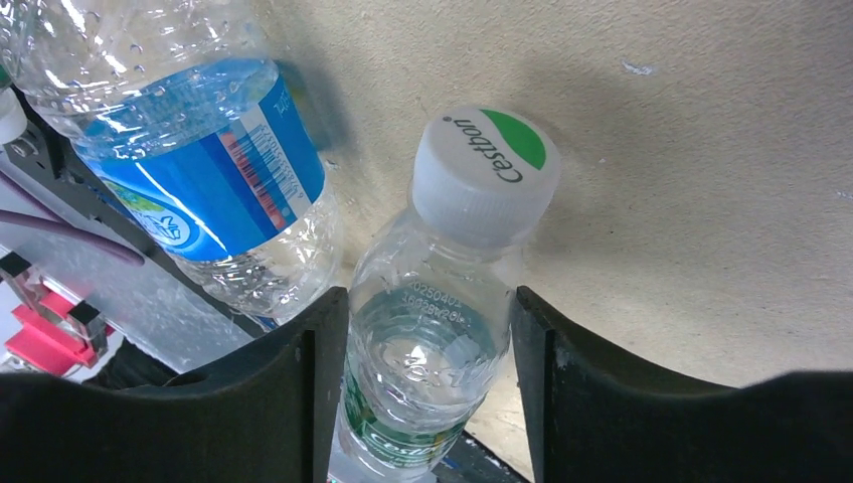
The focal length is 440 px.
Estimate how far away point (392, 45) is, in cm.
12.2
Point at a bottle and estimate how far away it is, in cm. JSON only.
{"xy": [440, 266], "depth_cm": 11.7}
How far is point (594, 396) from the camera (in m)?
0.071
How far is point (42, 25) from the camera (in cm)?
10.2
